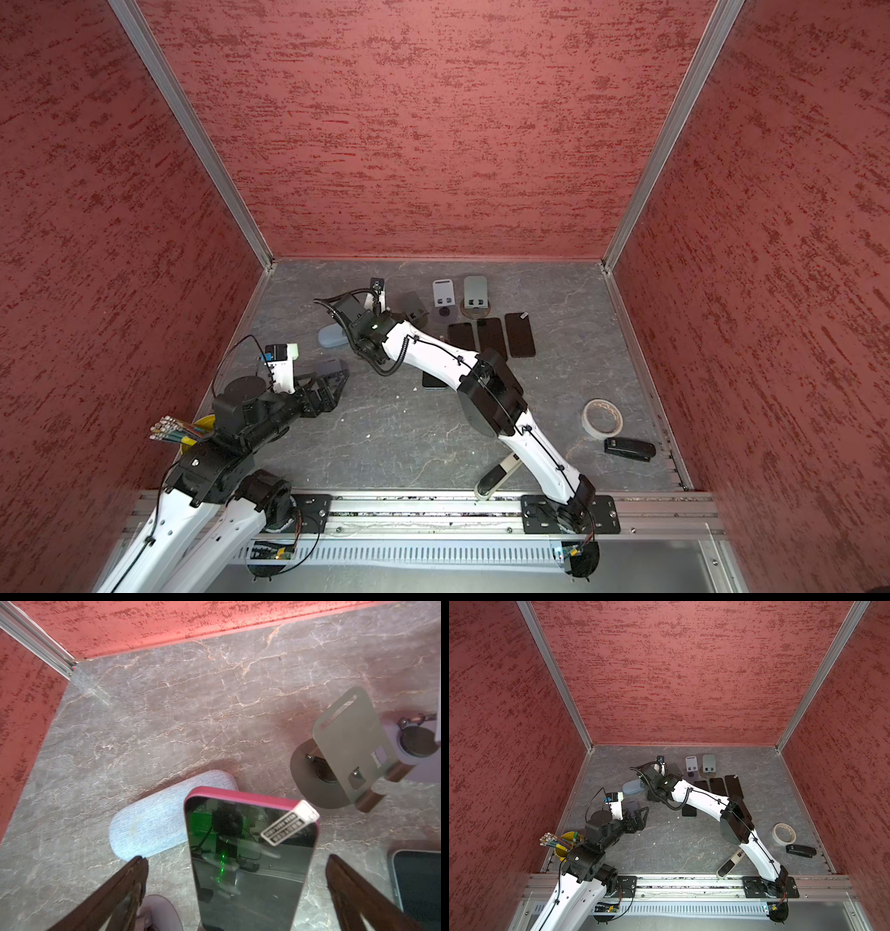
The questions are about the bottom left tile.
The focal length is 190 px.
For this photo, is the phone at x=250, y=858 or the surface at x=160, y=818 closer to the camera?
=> phone at x=250, y=858
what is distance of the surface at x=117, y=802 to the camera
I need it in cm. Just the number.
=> 28.0
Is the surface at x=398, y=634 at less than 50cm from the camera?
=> Yes
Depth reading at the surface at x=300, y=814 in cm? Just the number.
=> 8.4
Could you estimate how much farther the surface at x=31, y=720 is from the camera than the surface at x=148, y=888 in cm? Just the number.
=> 18.6
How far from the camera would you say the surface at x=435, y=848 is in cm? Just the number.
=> 16.4
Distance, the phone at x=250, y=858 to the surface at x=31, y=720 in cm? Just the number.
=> 53.1
